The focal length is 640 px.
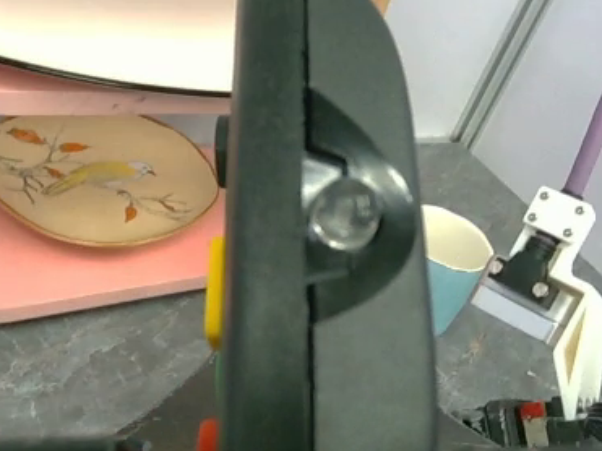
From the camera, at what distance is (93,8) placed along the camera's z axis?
0.428 meters

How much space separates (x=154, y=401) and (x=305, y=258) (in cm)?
42.6

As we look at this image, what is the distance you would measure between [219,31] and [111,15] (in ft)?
0.237

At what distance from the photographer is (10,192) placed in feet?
1.657

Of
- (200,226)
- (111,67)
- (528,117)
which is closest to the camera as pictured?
(111,67)

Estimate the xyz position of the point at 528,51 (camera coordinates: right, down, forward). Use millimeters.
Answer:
(315, -242, 882)

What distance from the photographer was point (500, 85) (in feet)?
3.003

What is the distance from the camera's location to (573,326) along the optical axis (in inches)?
8.93

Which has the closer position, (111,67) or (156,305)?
(111,67)

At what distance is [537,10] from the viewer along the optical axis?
85.0 centimetres

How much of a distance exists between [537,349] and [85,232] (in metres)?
0.435

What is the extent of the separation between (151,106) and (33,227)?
15.4cm

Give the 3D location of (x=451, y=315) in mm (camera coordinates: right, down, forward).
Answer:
(127, 76, 530)

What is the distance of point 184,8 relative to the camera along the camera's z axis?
1.518ft

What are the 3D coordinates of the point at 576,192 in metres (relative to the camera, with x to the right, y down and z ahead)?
(0.103, -0.012, 0.235)

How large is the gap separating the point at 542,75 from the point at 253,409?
91.0cm

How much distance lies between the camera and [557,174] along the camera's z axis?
853 mm

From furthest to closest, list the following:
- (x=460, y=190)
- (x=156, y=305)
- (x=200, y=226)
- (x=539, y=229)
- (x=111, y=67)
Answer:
(x=460, y=190) → (x=200, y=226) → (x=156, y=305) → (x=111, y=67) → (x=539, y=229)

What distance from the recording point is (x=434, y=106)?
35.97 inches

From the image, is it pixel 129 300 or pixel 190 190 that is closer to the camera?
pixel 129 300

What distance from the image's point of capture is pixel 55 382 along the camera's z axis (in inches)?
17.15

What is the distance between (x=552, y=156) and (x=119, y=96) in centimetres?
66.1

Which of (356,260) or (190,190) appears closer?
(356,260)
